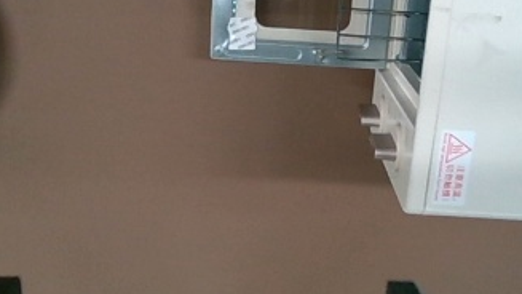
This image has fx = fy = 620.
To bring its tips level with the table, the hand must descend 45.8 cm.
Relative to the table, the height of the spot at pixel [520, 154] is 20.6 cm.
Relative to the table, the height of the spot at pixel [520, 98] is 20.7 cm.
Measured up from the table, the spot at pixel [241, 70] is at 0.0 cm.
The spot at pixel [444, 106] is 20.6 cm above the table.
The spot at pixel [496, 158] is 20.6 cm above the table.
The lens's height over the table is 59.3 cm.
